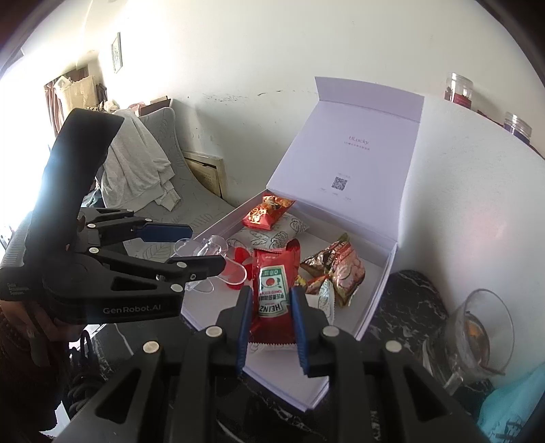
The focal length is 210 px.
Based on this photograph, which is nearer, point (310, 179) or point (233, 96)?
point (310, 179)

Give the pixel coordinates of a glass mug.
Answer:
[483, 334]

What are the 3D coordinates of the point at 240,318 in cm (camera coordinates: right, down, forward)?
(-1.3, 3.6, 8.6)

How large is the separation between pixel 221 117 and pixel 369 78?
55.9 centimetres

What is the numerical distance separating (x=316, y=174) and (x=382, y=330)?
241 mm

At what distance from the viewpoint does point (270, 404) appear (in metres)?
0.162

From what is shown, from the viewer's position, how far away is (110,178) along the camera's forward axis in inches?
22.75

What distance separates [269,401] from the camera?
0.541 feet

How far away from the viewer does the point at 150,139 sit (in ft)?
2.302

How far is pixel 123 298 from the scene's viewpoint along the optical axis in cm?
8.1

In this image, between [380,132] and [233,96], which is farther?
[233,96]

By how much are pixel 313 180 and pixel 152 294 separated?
276 millimetres

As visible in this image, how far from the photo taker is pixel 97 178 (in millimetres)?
560

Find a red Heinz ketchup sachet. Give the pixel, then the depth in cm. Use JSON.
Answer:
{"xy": [274, 289], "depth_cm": 12.3}

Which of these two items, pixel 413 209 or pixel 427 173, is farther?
pixel 413 209

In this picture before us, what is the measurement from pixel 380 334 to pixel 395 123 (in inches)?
12.99

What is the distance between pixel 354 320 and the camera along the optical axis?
22.5 centimetres

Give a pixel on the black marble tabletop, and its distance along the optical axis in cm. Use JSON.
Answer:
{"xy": [405, 306], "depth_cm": 23.2}

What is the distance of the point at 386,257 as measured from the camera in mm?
263

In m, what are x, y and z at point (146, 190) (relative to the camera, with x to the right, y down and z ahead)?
(-0.500, -0.183, 0.721)
